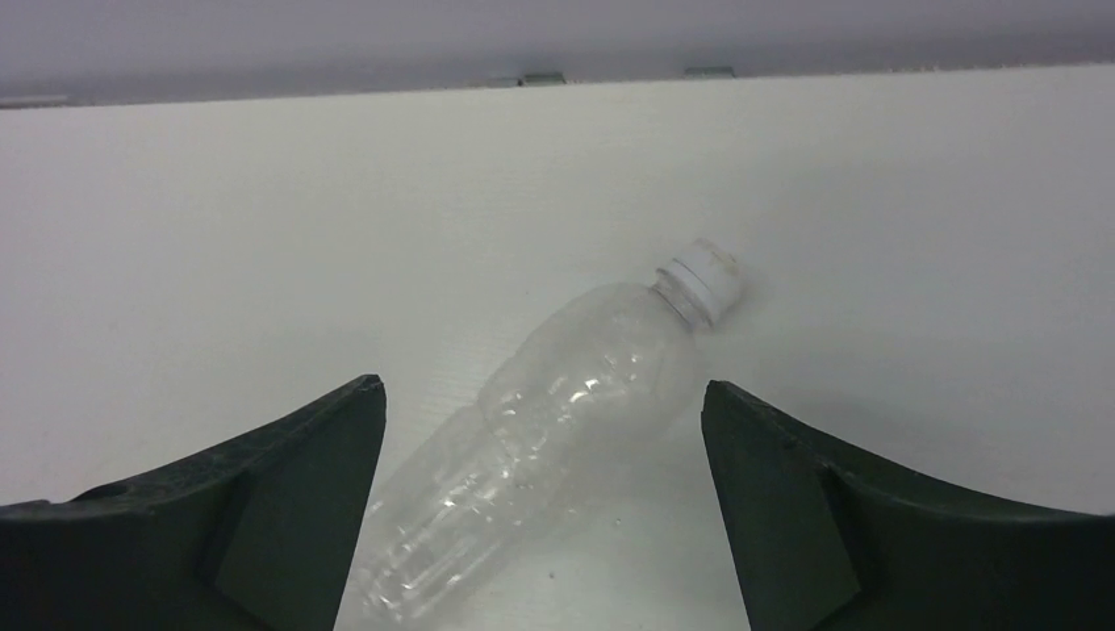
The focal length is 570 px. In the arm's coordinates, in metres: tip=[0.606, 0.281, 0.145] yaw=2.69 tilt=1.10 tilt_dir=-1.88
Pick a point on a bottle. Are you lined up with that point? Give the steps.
Bottle: pixel (597, 381)
Where the gripper would land, going straight down: (611, 406)
Gap right in the picture ~ -0.007 m
Gap up in the picture ~ 0.011 m
Picture right, in the arm's axes = (cos(yaw), sin(yaw)) = (cos(2.69), sin(2.69)) = (-0.900, 0.436)
Picture up, in the arm's axes = (-sin(yaw), cos(yaw)) = (-0.436, -0.900)
Move = gap right * picture right + gap up * picture up = -0.007 * (-0.900, 0.436) + 0.011 * (-0.436, -0.900) = (0.002, -0.013) m
New position = tip + move = (0.606, 0.281) + (0.002, -0.013) = (0.608, 0.268) m
Distance to move = sqrt(0.002**2 + (-0.013)**2) = 0.013 m
Lined up (within 0.02 m)? 0.013 < 0.02, so yes
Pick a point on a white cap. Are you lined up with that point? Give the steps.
White cap: pixel (702, 268)
Where the gripper would land, going straight down: (611, 406)
Gap right in the picture ~ 0.044 m
Gap up in the picture ~ 0.059 m
Picture right, in the arm's axes = (cos(yaw), sin(yaw)) = (cos(2.69), sin(2.69)) = (-0.900, 0.436)
Picture up, in the arm's axes = (-sin(yaw), cos(yaw)) = (-0.436, -0.900)
Move = gap right * picture right + gap up * picture up = 0.044 * (-0.900, 0.436) + 0.059 * (-0.436, -0.900) = (-0.065, -0.034) m
New position = tip + move = (0.606, 0.281) + (-0.065, -0.034) = (0.541, 0.247) m
Distance to move = sqrt((-0.065)**2 + (-0.034)**2) = 0.073 m
Lined up (within 0.02 m)? 0.073 >= 0.02, so no
